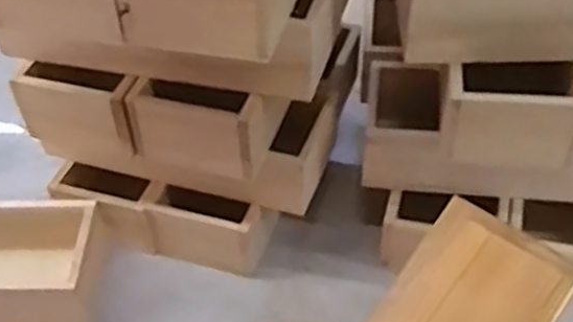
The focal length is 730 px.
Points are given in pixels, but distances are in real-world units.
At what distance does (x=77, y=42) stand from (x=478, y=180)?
0.355 m

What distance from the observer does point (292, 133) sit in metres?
0.626

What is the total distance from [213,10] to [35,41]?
15.4 cm

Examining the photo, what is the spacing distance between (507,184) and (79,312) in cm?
39.2

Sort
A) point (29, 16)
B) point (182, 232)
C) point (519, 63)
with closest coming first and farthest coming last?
point (29, 16), point (519, 63), point (182, 232)

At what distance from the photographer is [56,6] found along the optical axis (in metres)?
0.514

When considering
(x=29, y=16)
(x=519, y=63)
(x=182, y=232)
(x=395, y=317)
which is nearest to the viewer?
(x=395, y=317)

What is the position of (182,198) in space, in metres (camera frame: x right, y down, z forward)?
(-0.097, 0.035, 0.673)

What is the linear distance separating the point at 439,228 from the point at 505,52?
0.283 metres

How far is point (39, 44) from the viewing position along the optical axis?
539 mm

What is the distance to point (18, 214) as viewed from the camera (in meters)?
0.682

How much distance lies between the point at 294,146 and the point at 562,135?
0.677 ft

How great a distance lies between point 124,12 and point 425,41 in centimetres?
22.7

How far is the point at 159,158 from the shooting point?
0.610m

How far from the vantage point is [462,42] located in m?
0.569

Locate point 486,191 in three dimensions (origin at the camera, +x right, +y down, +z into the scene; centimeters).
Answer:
(17.5, 2.8, 65.6)

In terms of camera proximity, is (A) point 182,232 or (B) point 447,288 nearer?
(B) point 447,288

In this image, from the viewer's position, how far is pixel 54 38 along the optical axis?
0.536 metres

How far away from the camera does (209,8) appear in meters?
0.469

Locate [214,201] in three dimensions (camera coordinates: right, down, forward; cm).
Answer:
(-6.5, 3.7, 66.0)

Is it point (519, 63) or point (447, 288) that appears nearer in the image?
point (447, 288)

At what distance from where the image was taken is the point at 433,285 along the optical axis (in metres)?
0.319

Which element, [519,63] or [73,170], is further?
[73,170]
